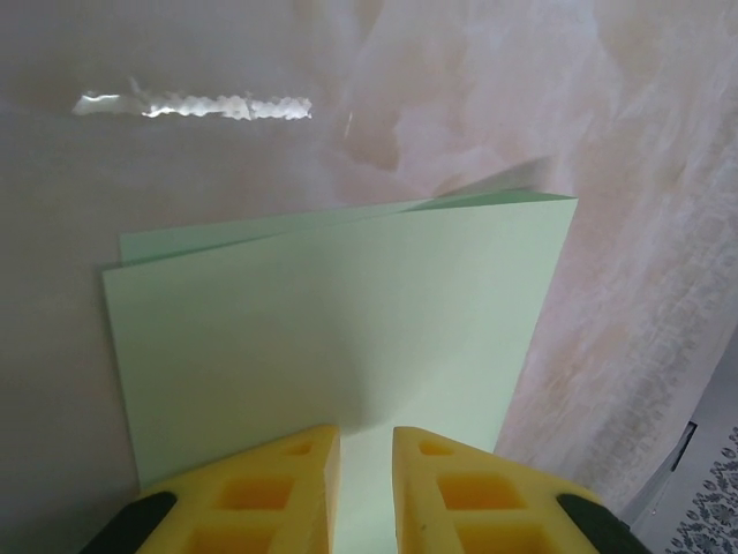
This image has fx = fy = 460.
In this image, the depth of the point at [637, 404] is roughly 28.8 centimeters.
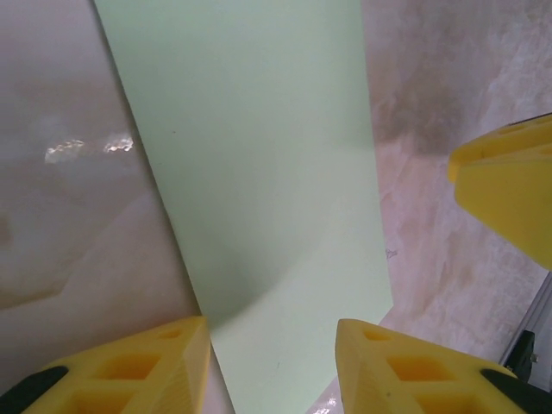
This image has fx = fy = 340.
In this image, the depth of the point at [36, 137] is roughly 6.6 centimeters.
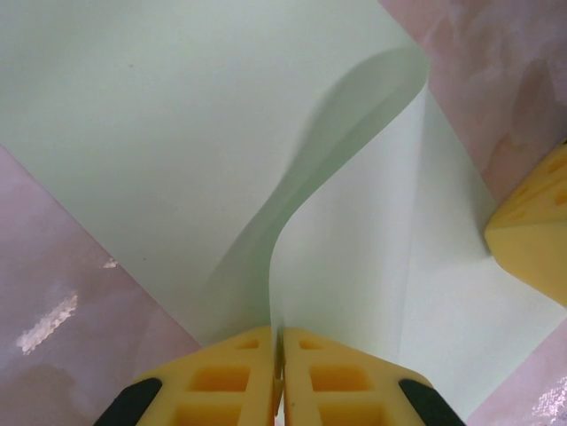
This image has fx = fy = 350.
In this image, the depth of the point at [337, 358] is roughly 7.1 centimeters.
